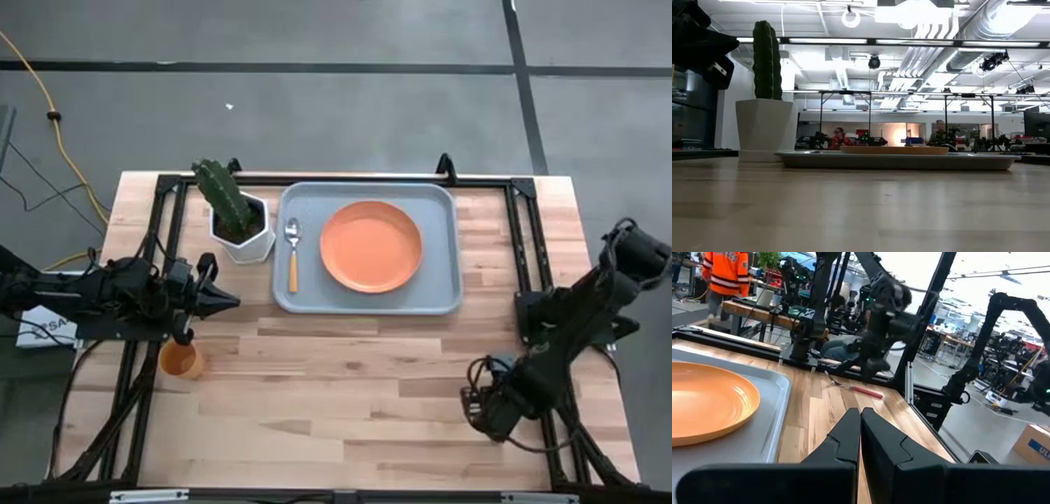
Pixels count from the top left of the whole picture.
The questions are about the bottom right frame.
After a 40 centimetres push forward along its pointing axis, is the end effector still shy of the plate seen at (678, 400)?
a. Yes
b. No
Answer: b
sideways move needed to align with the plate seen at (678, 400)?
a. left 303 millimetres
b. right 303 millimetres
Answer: a
